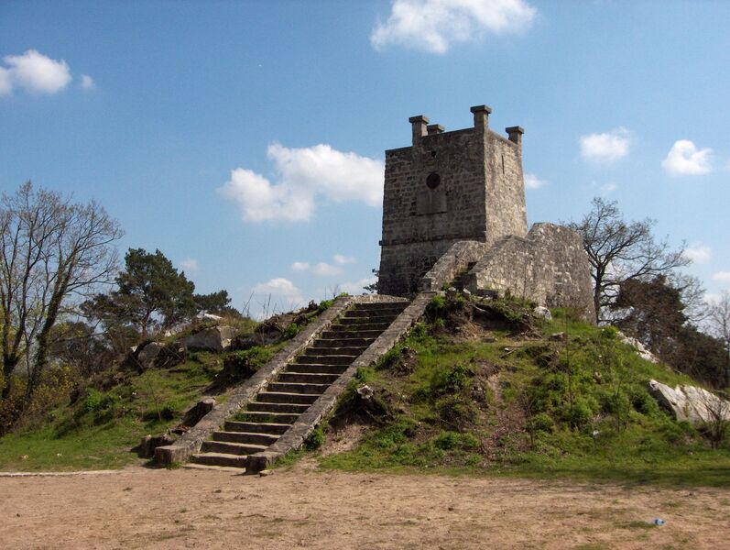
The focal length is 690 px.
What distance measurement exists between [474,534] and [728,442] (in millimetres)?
5871

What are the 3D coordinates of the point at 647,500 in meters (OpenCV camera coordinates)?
(2.88, 2.30, 7.06)

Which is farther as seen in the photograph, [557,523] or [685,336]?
[685,336]

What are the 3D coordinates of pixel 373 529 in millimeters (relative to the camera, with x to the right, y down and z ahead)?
(75, 2312, 6289)

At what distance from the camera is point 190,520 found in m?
6.91

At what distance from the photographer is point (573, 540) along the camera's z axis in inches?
225

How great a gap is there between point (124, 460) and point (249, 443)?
2140 millimetres

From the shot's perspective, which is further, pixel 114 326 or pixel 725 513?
pixel 114 326

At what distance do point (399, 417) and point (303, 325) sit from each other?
5.17 m

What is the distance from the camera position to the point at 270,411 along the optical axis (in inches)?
463

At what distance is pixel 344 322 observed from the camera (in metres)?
15.0

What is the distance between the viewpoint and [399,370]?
11.9 m

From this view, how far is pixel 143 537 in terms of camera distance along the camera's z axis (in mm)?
6336

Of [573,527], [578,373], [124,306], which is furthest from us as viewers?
[124,306]

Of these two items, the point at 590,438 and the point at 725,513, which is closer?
the point at 725,513

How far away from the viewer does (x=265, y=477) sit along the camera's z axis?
359 inches

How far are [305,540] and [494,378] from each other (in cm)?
594

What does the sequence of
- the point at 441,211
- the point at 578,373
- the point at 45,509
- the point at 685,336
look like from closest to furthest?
the point at 45,509 < the point at 578,373 < the point at 441,211 < the point at 685,336

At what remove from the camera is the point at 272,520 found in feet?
22.2

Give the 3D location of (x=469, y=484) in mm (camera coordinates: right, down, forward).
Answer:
(1233, 2471, 8164)

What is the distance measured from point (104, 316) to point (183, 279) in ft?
23.6

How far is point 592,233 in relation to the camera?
29.3 meters

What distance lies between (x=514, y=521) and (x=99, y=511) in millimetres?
4400
